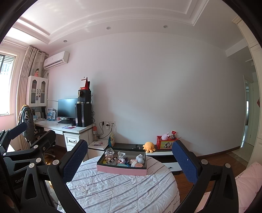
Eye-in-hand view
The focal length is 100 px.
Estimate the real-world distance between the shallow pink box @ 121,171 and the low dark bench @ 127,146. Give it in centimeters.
~114.2 cm

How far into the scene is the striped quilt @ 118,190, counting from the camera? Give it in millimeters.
351 mm, roughly.

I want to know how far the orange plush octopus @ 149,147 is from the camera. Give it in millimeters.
1371 mm, roughly.

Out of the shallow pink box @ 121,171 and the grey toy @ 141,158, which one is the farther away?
That would be the grey toy.

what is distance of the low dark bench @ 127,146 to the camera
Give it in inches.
Roughly 62.7 in from the viewpoint.

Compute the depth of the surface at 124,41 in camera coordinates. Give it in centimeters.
Around 161.3 cm.

